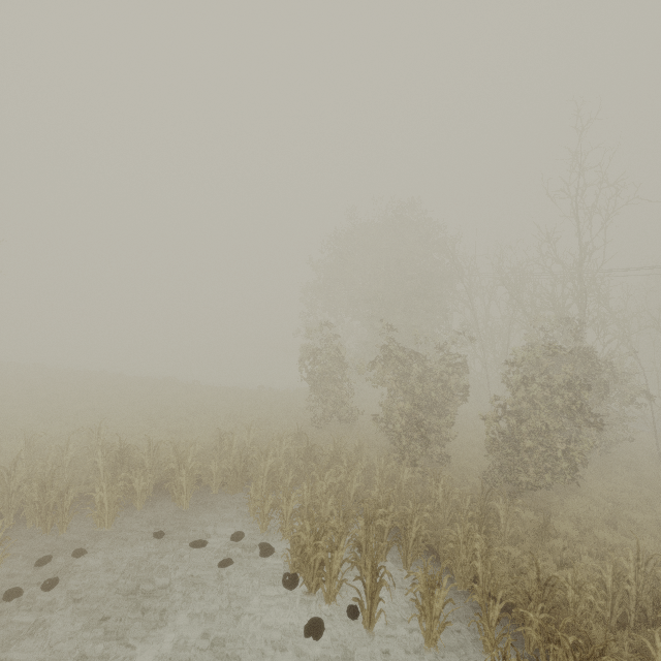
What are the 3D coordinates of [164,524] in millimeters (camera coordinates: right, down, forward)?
(-4894, 5717, 9758)

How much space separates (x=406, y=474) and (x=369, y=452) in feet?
12.6

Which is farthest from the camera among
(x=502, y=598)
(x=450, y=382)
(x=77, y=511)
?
(x=450, y=382)

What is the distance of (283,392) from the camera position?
24.5 metres

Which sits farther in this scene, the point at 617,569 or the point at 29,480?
the point at 29,480

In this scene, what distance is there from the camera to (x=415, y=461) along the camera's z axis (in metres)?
12.7

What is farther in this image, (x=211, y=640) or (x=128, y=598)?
(x=128, y=598)

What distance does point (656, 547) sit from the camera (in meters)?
9.79

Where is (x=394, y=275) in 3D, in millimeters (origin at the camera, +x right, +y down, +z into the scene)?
(4901, -4263, 25500)

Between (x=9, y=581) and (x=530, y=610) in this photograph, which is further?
(x=9, y=581)

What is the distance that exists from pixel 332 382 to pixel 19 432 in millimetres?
13878

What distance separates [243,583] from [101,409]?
47.8ft

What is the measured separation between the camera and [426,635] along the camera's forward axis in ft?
21.6

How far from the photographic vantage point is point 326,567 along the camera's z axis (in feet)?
23.9

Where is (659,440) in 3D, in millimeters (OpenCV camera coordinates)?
(20824, 6963, 20922)

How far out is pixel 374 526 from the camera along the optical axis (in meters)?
8.34

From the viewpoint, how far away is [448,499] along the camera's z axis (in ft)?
33.5

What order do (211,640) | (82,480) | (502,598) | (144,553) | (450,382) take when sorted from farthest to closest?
(450,382), (82,480), (144,553), (502,598), (211,640)
